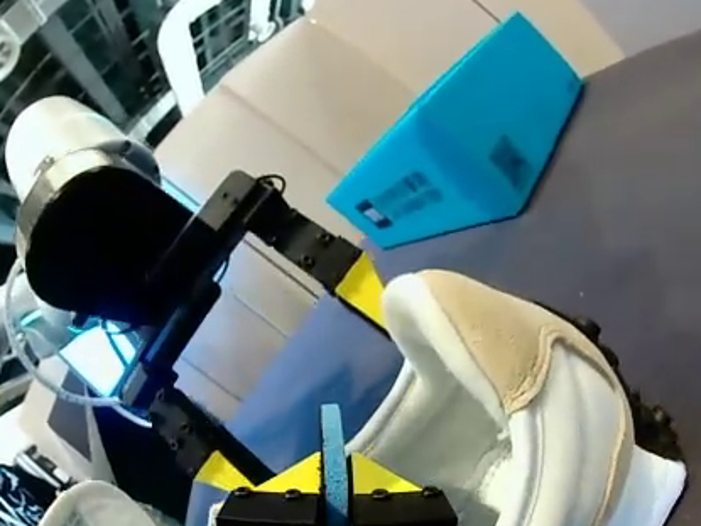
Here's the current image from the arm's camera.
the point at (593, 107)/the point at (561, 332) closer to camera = point at (561, 332)
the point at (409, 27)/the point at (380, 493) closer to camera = point at (380, 493)
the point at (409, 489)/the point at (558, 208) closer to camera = point at (409, 489)
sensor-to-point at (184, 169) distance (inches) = 72
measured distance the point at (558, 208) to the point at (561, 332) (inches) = 9
